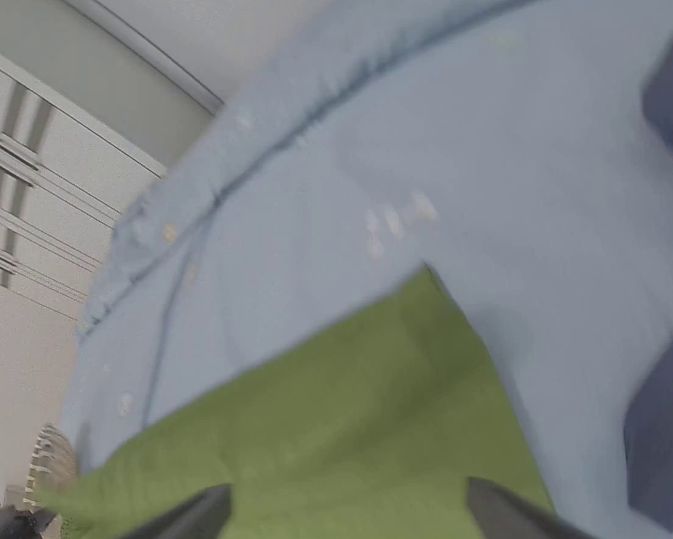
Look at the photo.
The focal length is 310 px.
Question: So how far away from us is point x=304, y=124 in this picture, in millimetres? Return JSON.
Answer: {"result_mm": 402}

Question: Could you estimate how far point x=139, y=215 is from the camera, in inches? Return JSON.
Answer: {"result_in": 28.7}

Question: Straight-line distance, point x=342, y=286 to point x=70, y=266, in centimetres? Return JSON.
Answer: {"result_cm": 181.3}

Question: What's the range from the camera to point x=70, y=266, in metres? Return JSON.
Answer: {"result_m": 1.361}

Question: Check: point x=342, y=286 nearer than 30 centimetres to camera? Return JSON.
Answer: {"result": true}

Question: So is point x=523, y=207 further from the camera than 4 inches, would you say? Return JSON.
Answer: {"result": true}

